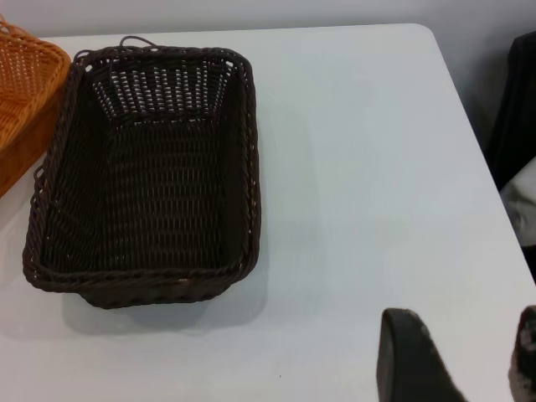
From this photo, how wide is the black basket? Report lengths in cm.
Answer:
Best guess: 20.5 cm.
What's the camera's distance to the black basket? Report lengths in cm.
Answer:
The black basket sits about 57.9 cm away.
